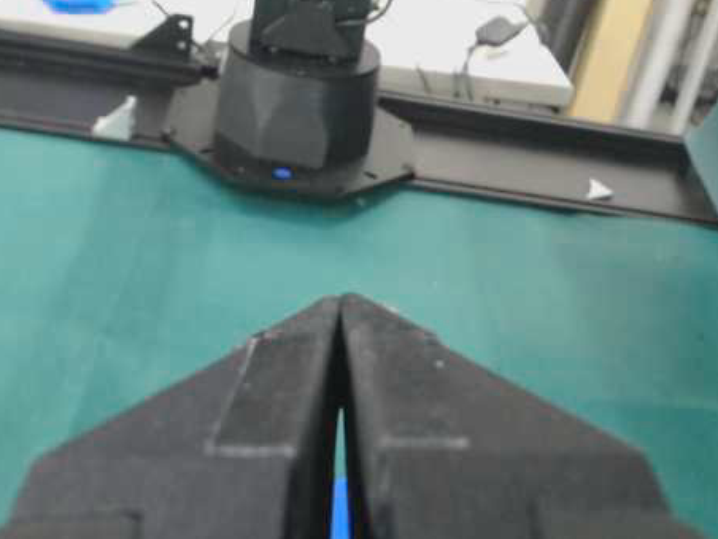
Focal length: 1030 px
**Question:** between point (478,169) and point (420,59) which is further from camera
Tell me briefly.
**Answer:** Point (420,59) is deeper.

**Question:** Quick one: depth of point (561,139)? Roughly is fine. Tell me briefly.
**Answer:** The depth is 36 in.

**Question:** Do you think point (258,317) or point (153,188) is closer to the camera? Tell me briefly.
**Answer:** Point (258,317) is nearer.

